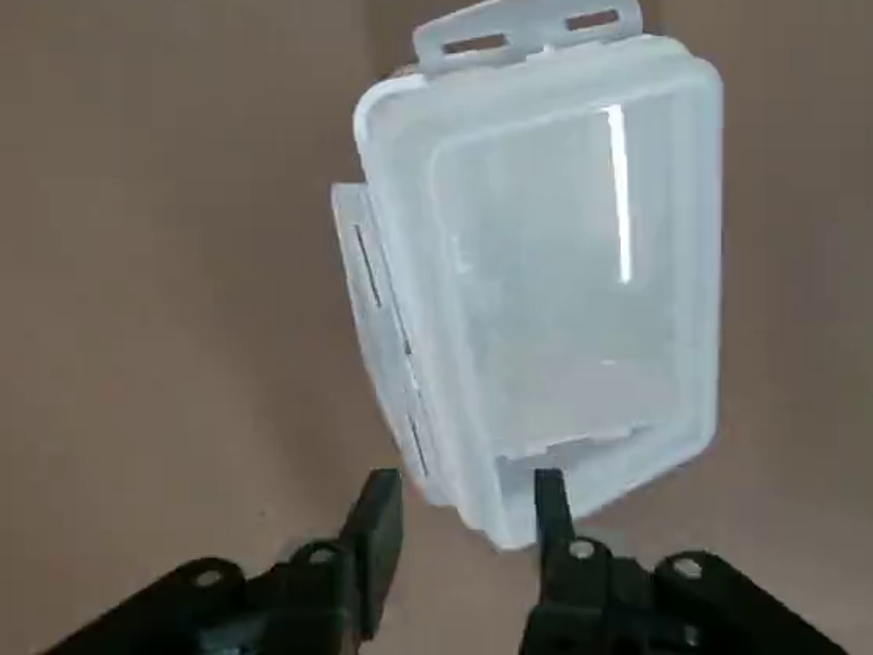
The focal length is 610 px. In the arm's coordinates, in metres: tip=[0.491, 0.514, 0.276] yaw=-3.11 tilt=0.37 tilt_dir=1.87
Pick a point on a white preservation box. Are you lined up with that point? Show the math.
White preservation box: at (530, 227)
Where the gripper would land: (453, 268)
Error right in the picture ≈ 0.036 m
Error up in the picture ≈ 0.014 m
Picture right, in the arm's axes = (cos(yaw), sin(yaw)) = (cos(-3.11), sin(-3.11)) = (-1.000, -0.032)
Picture up, in the arm's axes = (-sin(yaw), cos(yaw)) = (0.032, -1.000)
Move = error right · picture right + error up · picture up = 0.036 · (-1.000, -0.032) + 0.014 · (0.032, -1.000) = (-0.036, -0.015) m
Goal = tip + move = (0.491, 0.514) + (-0.036, -0.015) = (0.455, 0.499) m
Length of the move = √((-0.036)² + (-0.015)²) = 0.039 m
Lined up (within 0.02 m)? 0.039 ≥ 0.02, so no
